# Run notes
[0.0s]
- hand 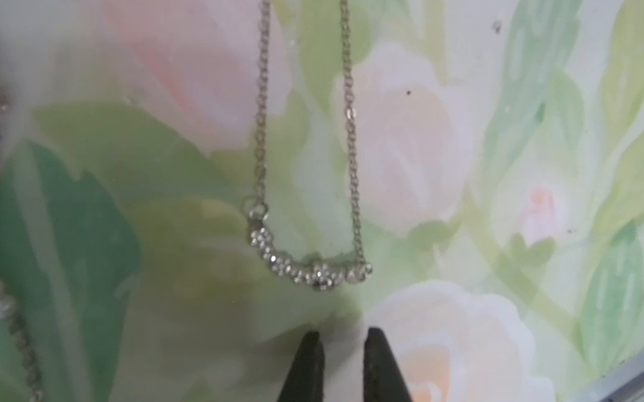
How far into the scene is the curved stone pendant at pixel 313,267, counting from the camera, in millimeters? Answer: 98
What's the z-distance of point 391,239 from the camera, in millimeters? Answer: 103
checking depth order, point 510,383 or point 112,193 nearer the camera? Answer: point 112,193
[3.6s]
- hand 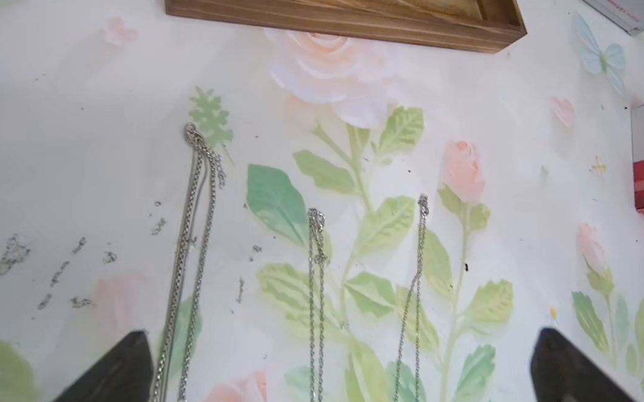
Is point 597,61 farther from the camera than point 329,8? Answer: Yes.
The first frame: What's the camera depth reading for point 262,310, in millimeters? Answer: 98
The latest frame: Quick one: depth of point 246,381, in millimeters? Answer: 227
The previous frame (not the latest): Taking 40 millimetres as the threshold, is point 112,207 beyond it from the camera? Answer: Yes.
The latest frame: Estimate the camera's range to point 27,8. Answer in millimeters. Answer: 209
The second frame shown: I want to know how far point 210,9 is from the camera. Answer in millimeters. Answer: 241
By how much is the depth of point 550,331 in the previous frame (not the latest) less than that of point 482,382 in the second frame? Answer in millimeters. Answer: 163
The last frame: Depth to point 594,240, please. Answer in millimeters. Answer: 385
